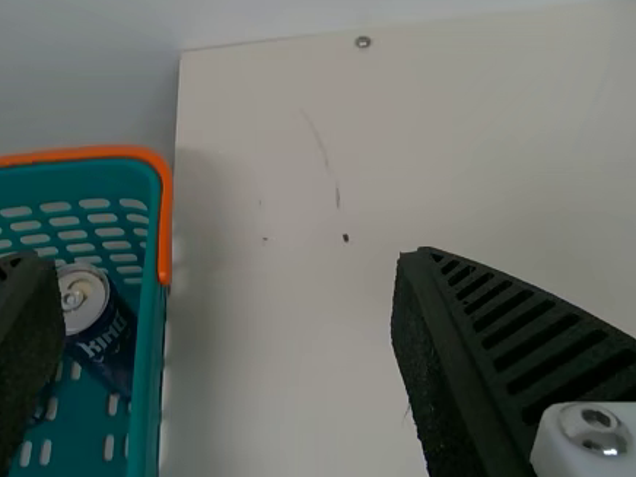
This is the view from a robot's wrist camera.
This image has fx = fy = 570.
point (6, 184) depth estimate: 0.425 m
nearer the camera, point (10, 280) or point (91, 188): point (10, 280)
measured depth of point (317, 113): 0.476 m
